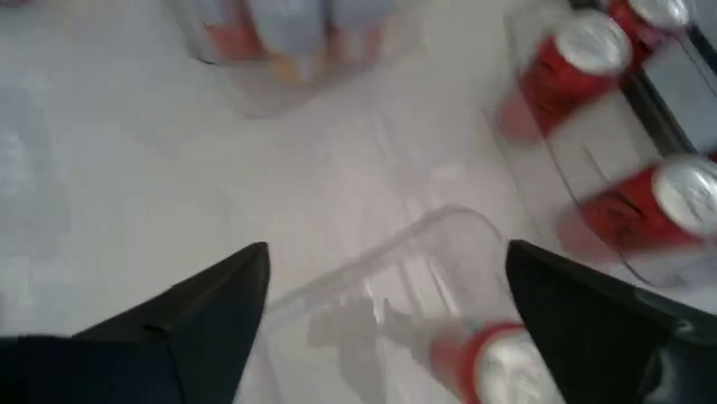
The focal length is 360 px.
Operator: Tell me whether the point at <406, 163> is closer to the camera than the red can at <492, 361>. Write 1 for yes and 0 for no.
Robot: 0
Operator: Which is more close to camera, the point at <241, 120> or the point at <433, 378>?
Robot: point at <433, 378>
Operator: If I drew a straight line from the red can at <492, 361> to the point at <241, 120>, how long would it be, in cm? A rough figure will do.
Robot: 34
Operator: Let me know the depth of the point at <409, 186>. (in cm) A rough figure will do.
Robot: 38
